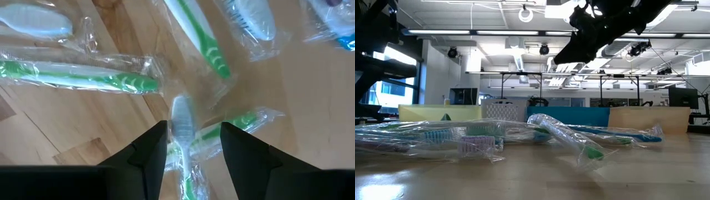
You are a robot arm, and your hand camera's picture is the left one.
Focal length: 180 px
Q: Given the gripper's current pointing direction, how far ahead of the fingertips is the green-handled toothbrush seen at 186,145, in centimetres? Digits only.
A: 0.7
